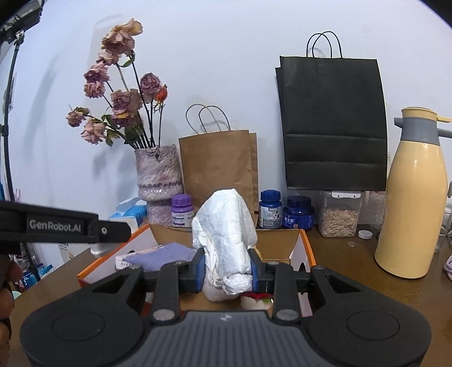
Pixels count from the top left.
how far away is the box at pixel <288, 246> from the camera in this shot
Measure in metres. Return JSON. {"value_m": 0.392}
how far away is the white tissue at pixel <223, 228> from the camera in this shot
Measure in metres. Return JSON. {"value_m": 0.130}
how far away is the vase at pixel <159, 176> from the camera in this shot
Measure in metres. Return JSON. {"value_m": 0.537}
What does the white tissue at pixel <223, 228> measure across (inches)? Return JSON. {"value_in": 1.5}
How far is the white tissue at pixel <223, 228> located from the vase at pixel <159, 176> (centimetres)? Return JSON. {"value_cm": 45.3}
